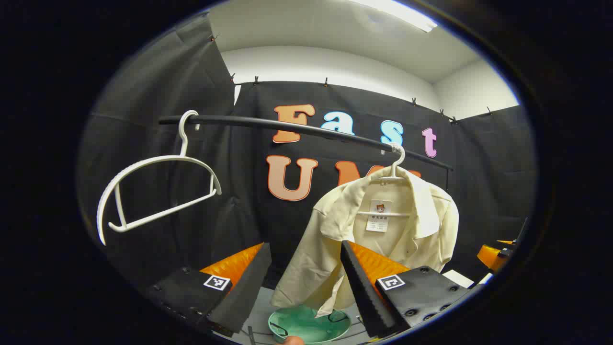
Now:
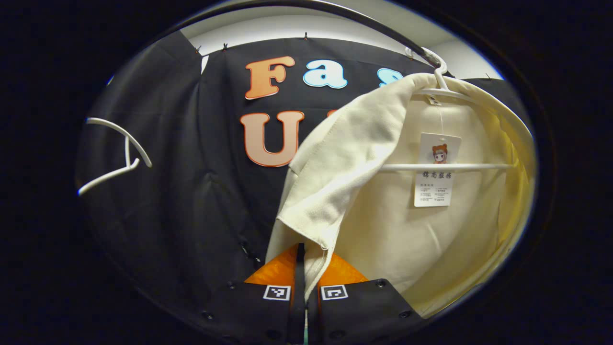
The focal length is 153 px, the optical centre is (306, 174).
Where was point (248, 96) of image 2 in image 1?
[275, 139]
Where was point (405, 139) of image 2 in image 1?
[365, 202]
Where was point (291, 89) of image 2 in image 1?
[310, 139]
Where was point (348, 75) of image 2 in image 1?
[357, 129]
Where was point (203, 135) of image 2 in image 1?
[232, 164]
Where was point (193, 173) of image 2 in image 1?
[220, 195]
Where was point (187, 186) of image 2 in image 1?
[215, 204]
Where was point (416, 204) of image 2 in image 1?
[367, 229]
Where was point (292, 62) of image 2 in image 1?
[312, 111]
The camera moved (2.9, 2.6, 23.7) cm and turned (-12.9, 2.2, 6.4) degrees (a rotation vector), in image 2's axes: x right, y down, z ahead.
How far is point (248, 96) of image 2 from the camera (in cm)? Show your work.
Match in image 1: (275, 139)
Lens distortion: too large to triangulate
Depth by eye: about 77.6 cm
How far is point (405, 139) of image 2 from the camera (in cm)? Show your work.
Match in image 1: (365, 202)
Lens distortion: too large to triangulate
Depth by eye: about 14.3 cm
